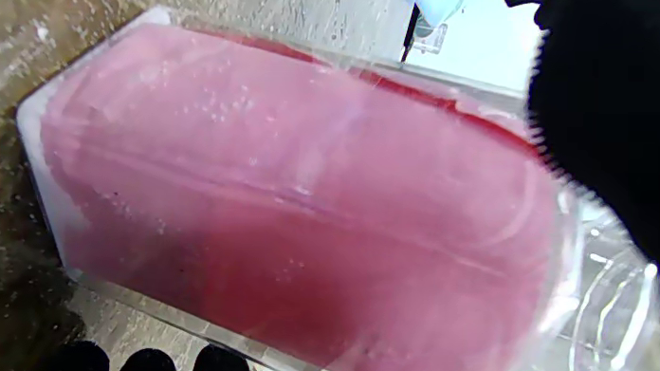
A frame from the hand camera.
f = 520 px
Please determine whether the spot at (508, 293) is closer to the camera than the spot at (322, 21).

Yes.

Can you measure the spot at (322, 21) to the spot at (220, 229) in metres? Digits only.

0.243

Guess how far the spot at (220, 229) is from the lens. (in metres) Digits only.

0.099

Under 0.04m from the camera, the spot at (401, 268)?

No.

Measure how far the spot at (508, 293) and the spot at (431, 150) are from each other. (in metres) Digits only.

0.028

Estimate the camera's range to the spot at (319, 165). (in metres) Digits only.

0.096

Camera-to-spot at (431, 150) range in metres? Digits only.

0.099

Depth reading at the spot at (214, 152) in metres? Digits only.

0.098

